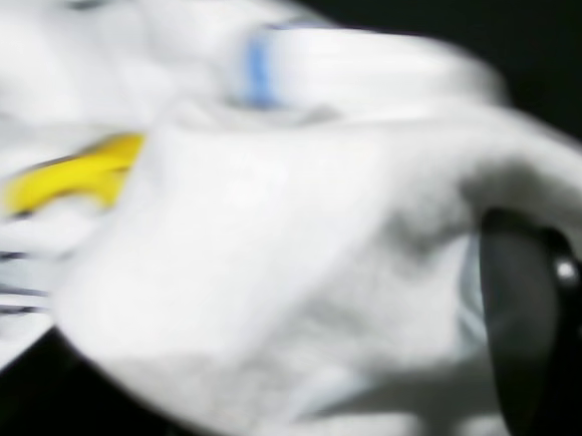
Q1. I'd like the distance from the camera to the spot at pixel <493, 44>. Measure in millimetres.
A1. 240 millimetres

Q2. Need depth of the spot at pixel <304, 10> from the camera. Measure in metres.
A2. 0.245 metres

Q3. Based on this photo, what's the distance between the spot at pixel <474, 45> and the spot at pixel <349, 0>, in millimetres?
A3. 58 millimetres

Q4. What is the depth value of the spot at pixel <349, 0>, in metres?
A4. 0.245 metres

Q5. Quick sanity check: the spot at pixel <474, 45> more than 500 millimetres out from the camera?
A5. No

